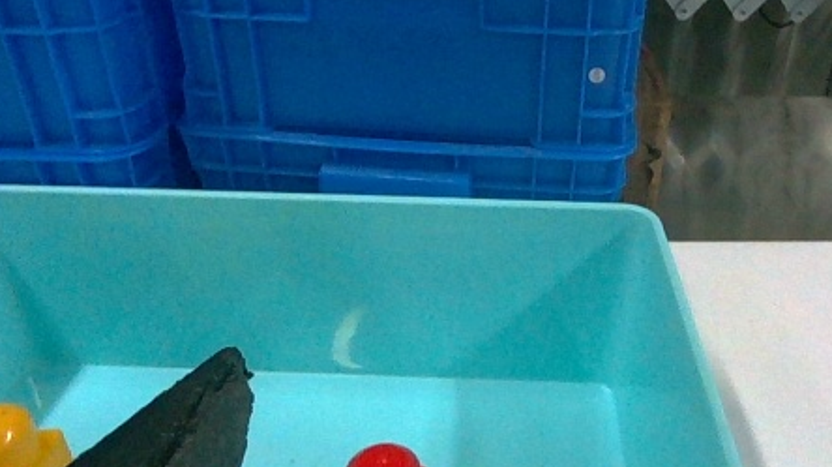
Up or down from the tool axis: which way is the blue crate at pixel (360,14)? down
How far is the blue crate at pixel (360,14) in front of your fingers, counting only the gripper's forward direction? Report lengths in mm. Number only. 388
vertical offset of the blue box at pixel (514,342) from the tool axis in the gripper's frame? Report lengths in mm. down by 170
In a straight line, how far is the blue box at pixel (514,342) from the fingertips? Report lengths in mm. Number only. 270
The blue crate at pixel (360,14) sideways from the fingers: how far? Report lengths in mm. left by 100
